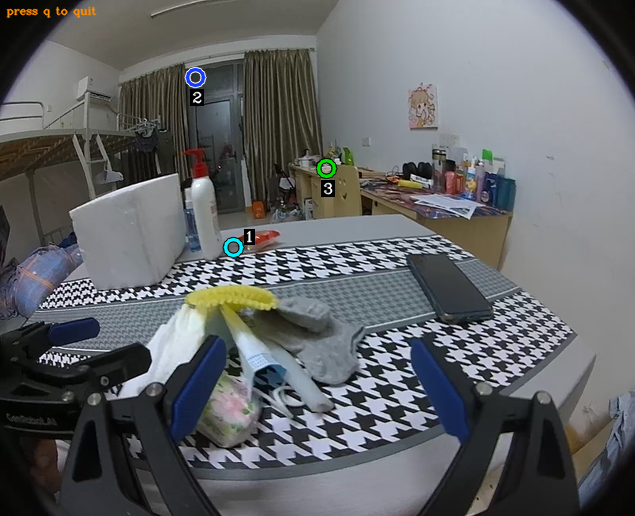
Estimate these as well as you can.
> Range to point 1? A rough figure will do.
Approx. 46 centimetres.
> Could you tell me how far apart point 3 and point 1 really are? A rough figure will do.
Approx. 173 centimetres.
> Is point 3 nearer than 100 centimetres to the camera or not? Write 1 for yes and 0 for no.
0
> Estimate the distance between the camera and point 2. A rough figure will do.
Approx. 264 centimetres.
